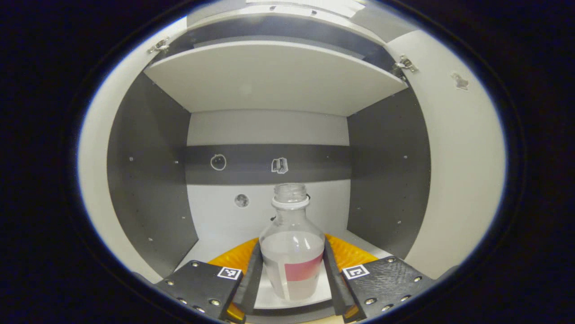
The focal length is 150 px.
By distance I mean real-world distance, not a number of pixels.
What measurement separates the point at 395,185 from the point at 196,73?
1.622 ft

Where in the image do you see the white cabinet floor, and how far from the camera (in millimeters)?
(213, 246), 328 millimeters

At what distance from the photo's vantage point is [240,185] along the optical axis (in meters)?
0.37

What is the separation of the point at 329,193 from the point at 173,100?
0.53 meters

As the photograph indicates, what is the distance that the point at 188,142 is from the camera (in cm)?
33.8

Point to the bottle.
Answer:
(291,252)

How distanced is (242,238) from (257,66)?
0.49 m

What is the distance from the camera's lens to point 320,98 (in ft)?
1.06

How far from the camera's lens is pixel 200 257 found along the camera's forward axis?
0.25 m

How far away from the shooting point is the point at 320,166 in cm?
42.0

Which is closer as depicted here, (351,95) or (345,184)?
(351,95)

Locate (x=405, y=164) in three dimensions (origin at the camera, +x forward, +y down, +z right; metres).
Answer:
(0.233, -0.001, 0.259)

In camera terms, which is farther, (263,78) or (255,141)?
(255,141)

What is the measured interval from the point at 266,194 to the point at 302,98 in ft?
1.00

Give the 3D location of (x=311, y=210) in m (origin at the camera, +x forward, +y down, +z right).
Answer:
(0.412, 0.159, 0.075)

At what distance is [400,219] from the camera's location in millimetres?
227

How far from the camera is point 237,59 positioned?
0.541ft

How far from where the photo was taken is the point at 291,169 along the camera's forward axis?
401mm
